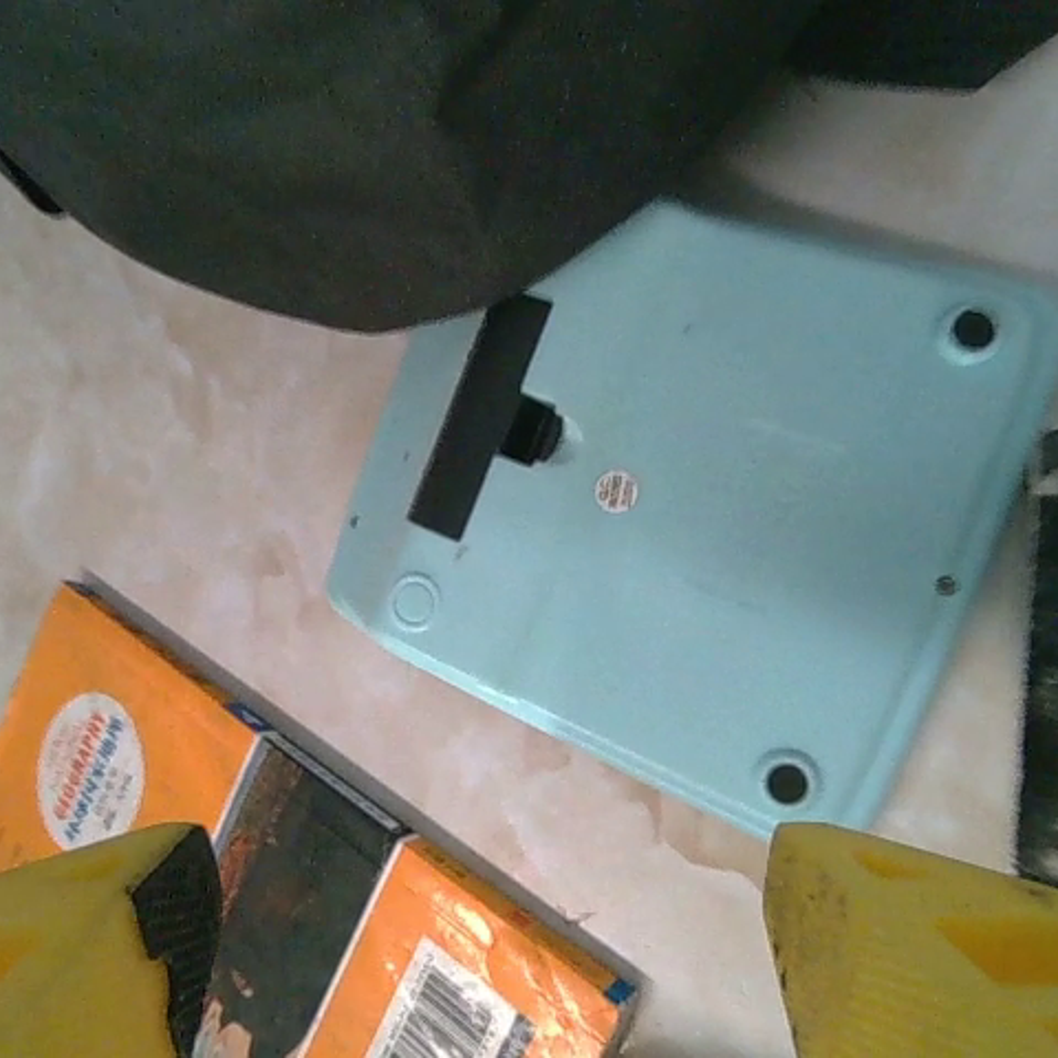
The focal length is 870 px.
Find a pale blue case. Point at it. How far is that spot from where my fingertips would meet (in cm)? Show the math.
Where the fingertips would meet: pixel (491, 866), depth ≈ 9.3 cm
Pale blue case: pixel (717, 594), depth ≈ 17.3 cm
Forward = object depth - fingertip depth = 17.3 - 9.3 = 8.0 cm
Right of the fingertips ≈ 4.6 cm
Down from the fingertips ≈ -2.4 cm
Straight-line distance = √(forward² + right² + down²) = √(8.0² + 4.6² + (-2.4)²) = 9.5 cm
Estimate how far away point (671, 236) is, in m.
0.180
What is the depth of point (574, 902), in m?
0.197
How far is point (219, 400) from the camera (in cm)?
27.6
